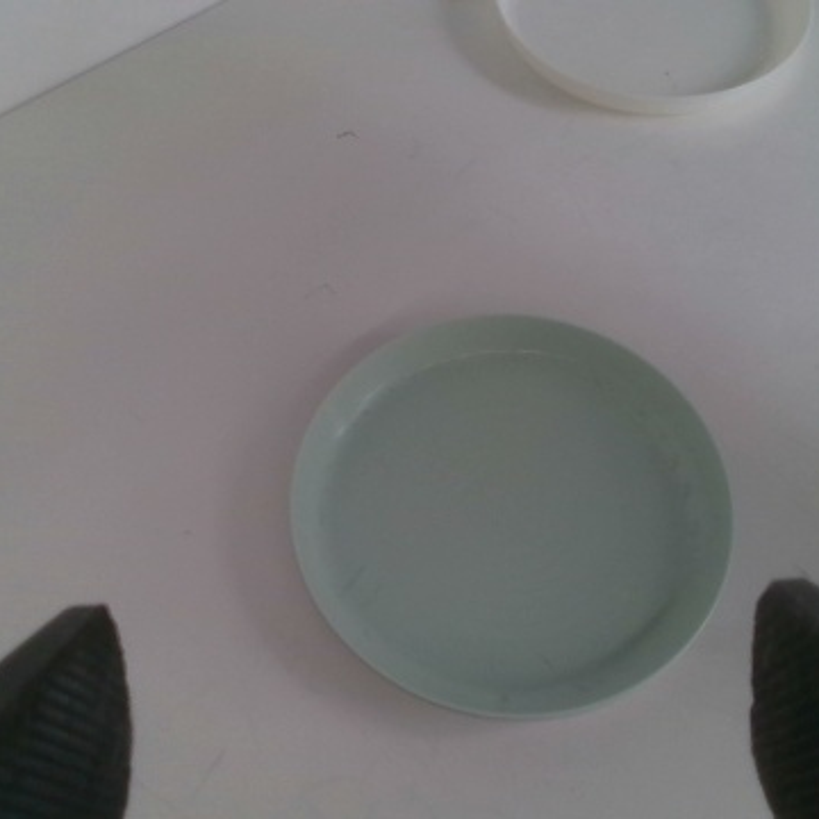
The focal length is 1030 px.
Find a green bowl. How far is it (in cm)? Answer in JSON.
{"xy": [513, 510], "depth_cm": 46.5}
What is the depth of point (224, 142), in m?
0.608
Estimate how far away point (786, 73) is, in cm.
64.0
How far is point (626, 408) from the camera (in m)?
0.498
